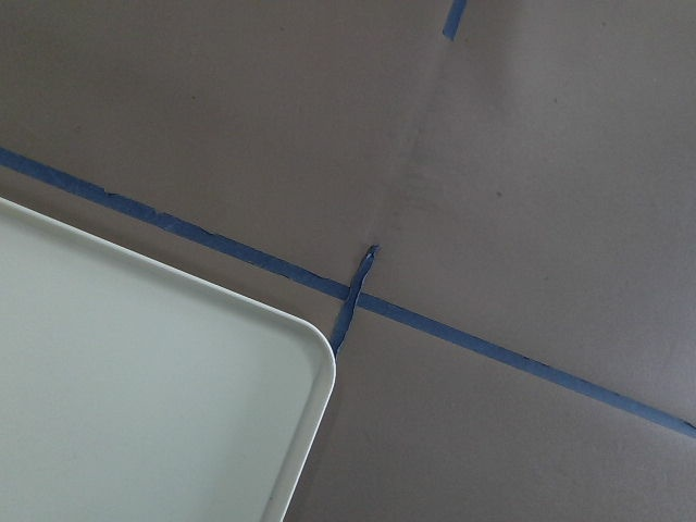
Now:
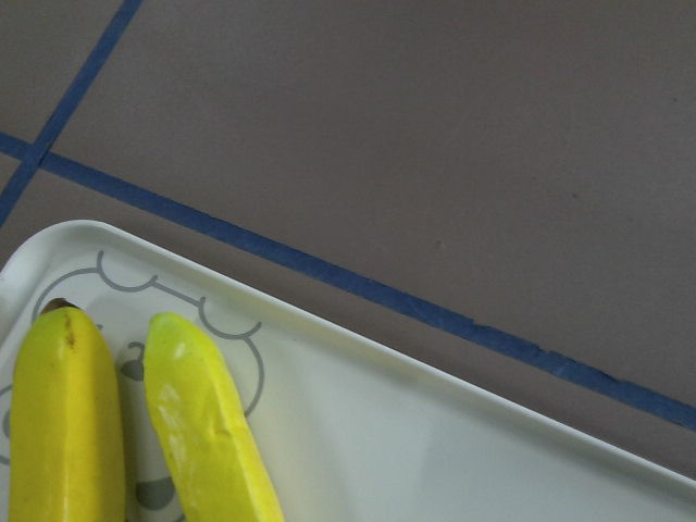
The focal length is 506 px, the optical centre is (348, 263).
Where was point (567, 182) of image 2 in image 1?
[192, 86]
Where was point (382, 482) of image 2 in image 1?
[21, 304]
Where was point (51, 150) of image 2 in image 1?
out of view
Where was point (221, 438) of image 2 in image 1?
out of view
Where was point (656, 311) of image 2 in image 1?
[246, 187]
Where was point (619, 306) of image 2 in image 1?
[220, 182]
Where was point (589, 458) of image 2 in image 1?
[181, 285]
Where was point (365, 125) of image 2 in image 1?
[22, 24]
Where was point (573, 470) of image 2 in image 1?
[169, 293]
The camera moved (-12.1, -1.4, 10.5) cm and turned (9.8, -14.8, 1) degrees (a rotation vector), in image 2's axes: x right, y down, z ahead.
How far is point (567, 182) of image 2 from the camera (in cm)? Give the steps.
Match in image 1: (192, 86)
Lens distortion: small
Without the rotation = (192, 86) rotated by (-9.8, 14.8, -1) degrees = (329, 186)
Disparity in x = 329 - 567 = -238 px
Pixels from centre = 329 - 348 = -19 px
Depth = (focal length · move right - pixels from centre · move ahead) / disparity = (506 · (-12.1) - (-19) · 10.5) / (-238) = (-6122.6 - (-199.5)) / (-238) = -5923.1 / (-238) = 24.9 cm
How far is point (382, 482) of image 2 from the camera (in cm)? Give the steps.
Match in image 1: (21, 304)
Lens distortion: small
Without the rotation = (21, 304) rotated by (-9.8, 14.8, -1) degrees = (178, 388)
Disparity in x = 178 - 382 = -204 px
Pixels from centre = 178 - 348 = -170 px
Depth = (focal length · move right - pixels from centre · move ahead) / disparity = (506 · (-12.1) - (-170) · 10.5) / (-204) = (-6122.6 - (-1785)) / (-204) = -4337.6 / (-204) = 21.3 cm
